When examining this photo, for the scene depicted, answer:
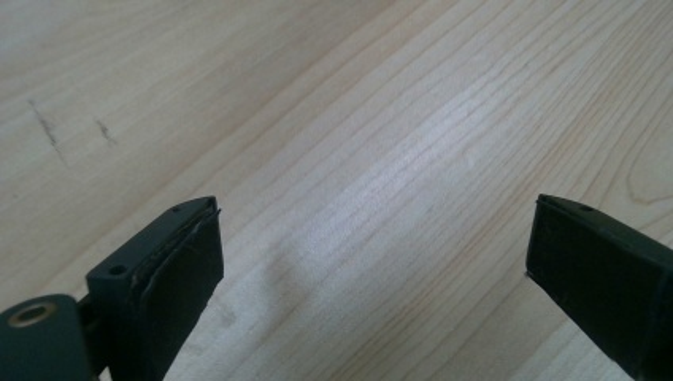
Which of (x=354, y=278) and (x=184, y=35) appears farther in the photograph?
(x=184, y=35)

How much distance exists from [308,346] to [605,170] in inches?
5.28

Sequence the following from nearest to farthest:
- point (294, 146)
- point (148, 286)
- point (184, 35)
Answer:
point (148, 286) < point (294, 146) < point (184, 35)

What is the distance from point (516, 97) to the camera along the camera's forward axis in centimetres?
14.8

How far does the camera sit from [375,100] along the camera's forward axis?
151 mm

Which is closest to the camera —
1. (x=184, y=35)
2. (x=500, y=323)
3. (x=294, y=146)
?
(x=500, y=323)

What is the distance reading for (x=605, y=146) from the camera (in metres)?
0.139

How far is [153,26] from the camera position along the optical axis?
17.0 cm

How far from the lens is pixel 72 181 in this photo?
0.149 meters

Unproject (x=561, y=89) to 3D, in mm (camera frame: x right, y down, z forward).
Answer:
(97, -44, 147)

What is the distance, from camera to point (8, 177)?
15.1 centimetres

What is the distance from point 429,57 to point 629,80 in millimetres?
85

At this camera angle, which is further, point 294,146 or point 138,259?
point 294,146

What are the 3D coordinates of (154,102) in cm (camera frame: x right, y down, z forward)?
(-8.4, -4.1, 15.8)

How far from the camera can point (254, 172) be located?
145 mm

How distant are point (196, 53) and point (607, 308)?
0.588 feet

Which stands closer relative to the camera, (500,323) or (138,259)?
(138,259)

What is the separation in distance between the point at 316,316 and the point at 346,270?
20 mm

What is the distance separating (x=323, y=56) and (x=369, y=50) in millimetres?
21

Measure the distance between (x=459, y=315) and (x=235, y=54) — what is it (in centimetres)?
14.8

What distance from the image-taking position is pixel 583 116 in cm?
14.3

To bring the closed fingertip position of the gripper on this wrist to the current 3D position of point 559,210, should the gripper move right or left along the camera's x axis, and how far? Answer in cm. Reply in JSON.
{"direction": "right", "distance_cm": 4.4}

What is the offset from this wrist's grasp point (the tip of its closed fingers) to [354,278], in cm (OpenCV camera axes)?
(-0.3, 2.6, 1.7)

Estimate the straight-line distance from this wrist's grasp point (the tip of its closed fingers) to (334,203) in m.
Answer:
0.028

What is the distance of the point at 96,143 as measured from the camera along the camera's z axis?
0.153 meters

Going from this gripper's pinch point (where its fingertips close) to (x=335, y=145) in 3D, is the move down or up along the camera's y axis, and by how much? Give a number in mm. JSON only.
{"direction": "up", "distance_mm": 27}

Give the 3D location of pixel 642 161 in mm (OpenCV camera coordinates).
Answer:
(121, -12, 136)
